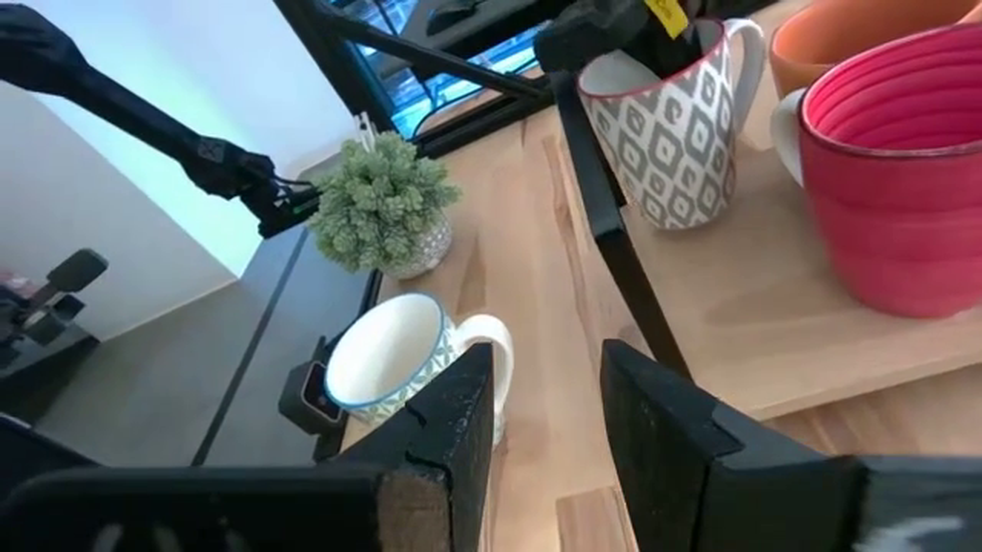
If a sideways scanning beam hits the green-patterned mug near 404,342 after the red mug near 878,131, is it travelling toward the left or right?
Left
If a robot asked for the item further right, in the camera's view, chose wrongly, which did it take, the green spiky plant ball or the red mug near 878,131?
The green spiky plant ball
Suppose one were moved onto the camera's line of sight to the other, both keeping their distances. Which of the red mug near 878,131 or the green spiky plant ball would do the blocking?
The red mug
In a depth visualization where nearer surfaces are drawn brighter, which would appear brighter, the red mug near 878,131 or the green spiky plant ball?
The red mug
